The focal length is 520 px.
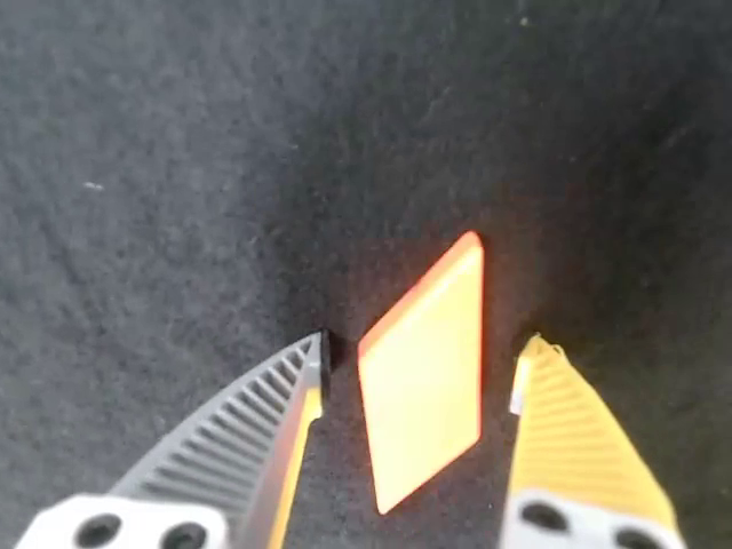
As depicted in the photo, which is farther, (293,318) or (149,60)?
(293,318)

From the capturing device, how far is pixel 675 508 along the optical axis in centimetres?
13.5

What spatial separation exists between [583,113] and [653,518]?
2.43 inches

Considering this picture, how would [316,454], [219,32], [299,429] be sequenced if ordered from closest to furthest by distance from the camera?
[219,32]
[299,429]
[316,454]

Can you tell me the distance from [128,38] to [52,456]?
9.6 centimetres

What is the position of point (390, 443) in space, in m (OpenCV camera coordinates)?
(0.008, 0.039, 0.117)

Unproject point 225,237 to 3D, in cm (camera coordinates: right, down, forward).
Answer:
(-2.3, -0.5, 9.3)

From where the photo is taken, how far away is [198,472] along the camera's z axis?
0.273 feet

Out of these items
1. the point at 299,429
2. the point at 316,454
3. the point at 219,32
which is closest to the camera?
the point at 219,32

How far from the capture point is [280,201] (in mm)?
89

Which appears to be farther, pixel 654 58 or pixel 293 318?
pixel 293 318

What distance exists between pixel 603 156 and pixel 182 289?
0.079 metres

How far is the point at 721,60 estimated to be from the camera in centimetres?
8.1

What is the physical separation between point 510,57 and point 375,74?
0.021 metres

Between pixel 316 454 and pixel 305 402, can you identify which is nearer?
pixel 305 402

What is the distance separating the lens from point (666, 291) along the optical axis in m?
0.102

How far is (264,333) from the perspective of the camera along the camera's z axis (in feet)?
0.339

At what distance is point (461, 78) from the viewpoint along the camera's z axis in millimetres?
81

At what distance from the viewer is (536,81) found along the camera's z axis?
82 millimetres

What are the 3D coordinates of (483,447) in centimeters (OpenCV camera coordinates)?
(3.0, 4.2, 12.2)

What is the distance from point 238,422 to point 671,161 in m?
0.088

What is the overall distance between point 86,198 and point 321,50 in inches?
1.83

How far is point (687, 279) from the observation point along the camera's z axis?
0.331 feet
